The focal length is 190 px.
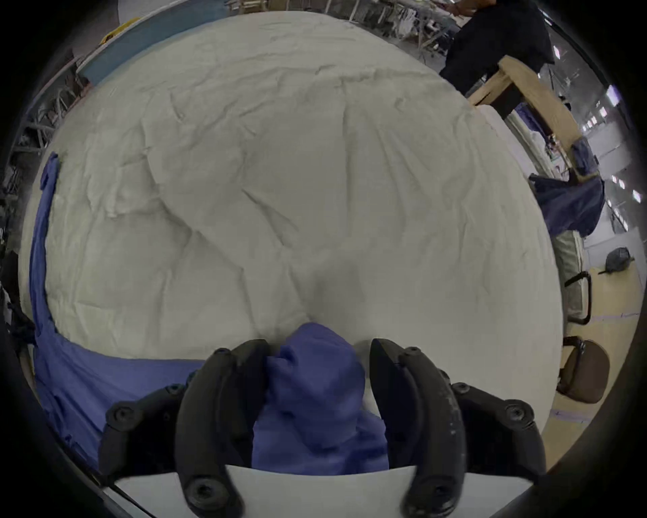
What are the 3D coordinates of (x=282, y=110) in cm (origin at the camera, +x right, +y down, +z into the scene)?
(-3.6, -13.0, 13.0)

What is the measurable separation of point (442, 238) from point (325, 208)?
0.093 metres

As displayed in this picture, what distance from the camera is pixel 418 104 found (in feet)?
0.574

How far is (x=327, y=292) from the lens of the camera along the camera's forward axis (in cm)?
10.6

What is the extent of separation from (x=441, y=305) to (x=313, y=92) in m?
0.222

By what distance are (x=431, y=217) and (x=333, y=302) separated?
100 mm

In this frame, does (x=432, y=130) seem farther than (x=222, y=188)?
Yes

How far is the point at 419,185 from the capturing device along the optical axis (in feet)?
0.448

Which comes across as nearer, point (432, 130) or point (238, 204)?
point (238, 204)

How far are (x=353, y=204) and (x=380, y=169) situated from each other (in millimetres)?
42

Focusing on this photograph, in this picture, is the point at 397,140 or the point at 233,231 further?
the point at 397,140

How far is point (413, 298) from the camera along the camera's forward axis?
115 mm

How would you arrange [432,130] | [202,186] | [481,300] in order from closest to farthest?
[202,186] < [481,300] < [432,130]

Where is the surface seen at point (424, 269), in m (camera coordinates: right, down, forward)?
(0.070, 0.007, 0.121)

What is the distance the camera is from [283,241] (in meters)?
0.108

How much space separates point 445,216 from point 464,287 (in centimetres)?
6.1

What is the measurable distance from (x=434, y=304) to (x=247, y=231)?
13.2cm

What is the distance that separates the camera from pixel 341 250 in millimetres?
113

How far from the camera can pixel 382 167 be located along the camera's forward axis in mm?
133

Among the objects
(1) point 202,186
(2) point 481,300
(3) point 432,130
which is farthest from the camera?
(3) point 432,130

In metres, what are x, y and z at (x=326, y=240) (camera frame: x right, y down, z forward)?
(0.001, -0.011, 0.112)

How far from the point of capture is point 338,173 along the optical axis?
124 mm

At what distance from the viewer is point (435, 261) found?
0.406ft
